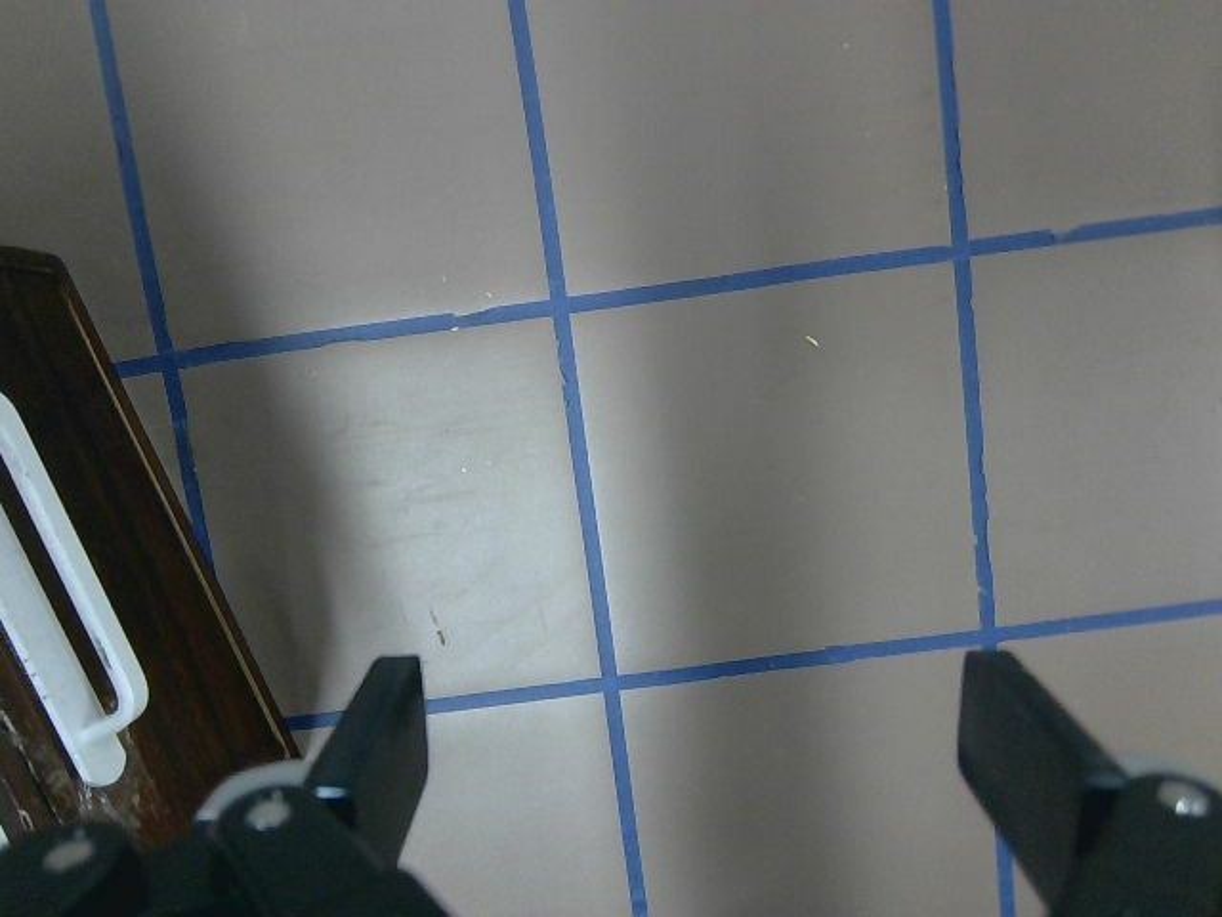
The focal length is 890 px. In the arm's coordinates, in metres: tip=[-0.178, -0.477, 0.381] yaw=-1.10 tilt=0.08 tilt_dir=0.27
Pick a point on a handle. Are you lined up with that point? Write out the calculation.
Handle: at (83, 725)
Spot straight below the gripper: (650, 440)
Error right in the image ≈ -0.254 m
Error up in the image ≈ -0.104 m
Image right, in the arm's axes = (cos(yaw), sin(yaw)) = (cos(-1.10), sin(-1.10)) = (0.454, -0.891)
Image up, in the arm's axes = (-sin(yaw), cos(yaw)) = (0.891, 0.454)
Move = error right × image right + error up × image up = -0.254 × (0.454, -0.891) + (-0.104) × (0.891, 0.454) = (-0.208, 0.179) m
Target = tip + move = (-0.178, -0.477) + (-0.208, 0.179) = (-0.386, -0.298) m
Length of the move = √((-0.208)² + 0.179²) = 0.274 m
Lined up (within 0.02 m)? 0.274 ≥ 0.02, so no
